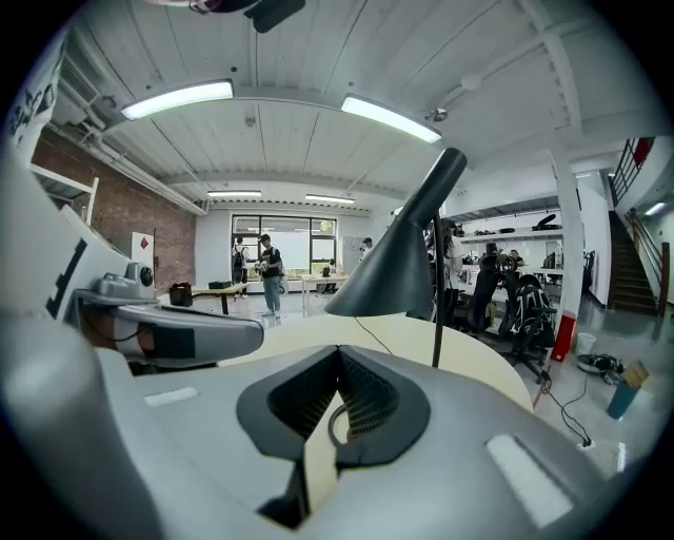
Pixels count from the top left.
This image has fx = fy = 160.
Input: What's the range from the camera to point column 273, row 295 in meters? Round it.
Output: ~2.4 meters.
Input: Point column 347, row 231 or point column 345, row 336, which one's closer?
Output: Point column 345, row 336.
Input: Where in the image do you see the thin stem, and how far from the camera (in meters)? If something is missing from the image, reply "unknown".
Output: column 439, row 308, 0.2 meters
